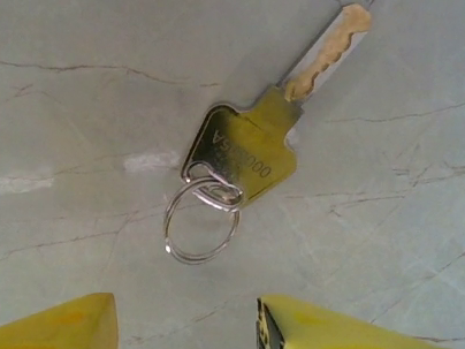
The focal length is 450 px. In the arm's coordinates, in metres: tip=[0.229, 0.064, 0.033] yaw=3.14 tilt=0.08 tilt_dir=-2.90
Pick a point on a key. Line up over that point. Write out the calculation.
Key: at (259, 145)
Where the gripper would land: (178, 243)
Offset right in the picture ≈ 0.018 m
Offset up in the picture ≈ 0.028 m
Picture right, in the arm's axes = (cos(yaw), sin(yaw)) = (cos(3.14), sin(3.14)) = (-1.000, 0.002)
Picture up, in the arm's axes = (-sin(yaw), cos(yaw)) = (-0.002, -1.000)
Move = offset right × picture right + offset up × picture up = 0.018 × (-1.000, 0.002) + 0.028 × (-0.002, -1.000) = (-0.018, -0.028) m
New position = tip + move = (0.229, 0.064) + (-0.018, -0.028) = (0.211, 0.036) m
Length of the move = √((-0.018)² + (-0.028)²) = 0.033 m
Lined up before the move (within 0.02 m)? 0.033 ≥ 0.02, so no
